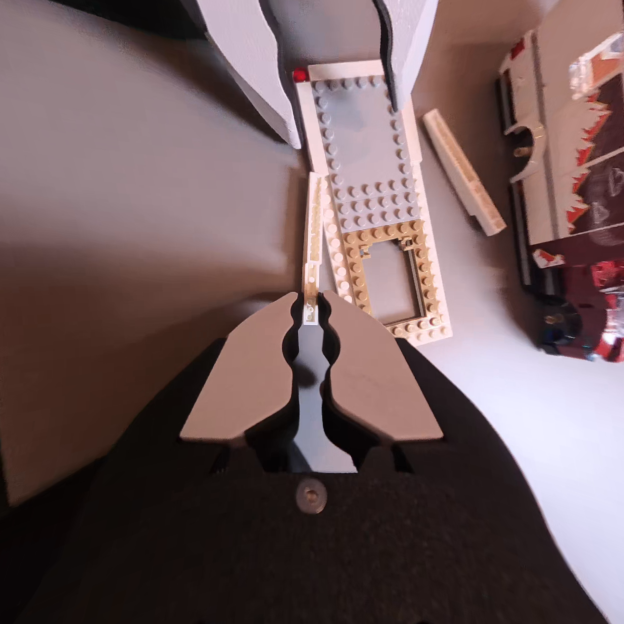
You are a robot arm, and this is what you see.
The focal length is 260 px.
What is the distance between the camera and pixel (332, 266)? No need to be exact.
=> 0.15 meters
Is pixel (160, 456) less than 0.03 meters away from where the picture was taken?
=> no
